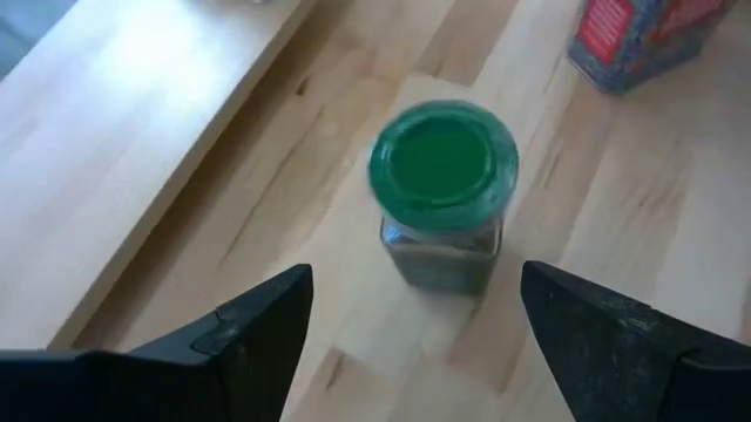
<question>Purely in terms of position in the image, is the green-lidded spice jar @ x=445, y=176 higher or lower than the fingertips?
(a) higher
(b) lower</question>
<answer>a</answer>
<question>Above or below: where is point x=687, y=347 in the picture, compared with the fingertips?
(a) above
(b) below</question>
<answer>b</answer>
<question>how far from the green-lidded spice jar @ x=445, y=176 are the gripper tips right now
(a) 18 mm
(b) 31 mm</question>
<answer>b</answer>
